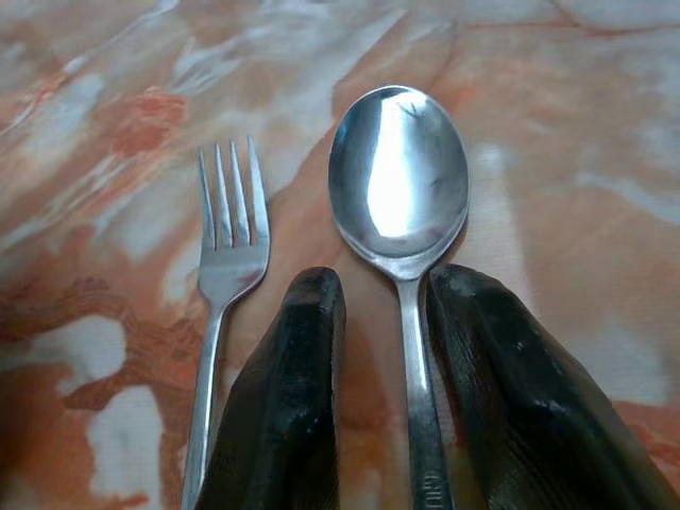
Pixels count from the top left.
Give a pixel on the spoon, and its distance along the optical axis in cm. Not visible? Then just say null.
x=400, y=175, 13 centimetres
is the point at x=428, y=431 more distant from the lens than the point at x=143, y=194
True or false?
False
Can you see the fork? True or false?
True
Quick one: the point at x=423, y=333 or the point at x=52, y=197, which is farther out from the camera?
The point at x=52, y=197
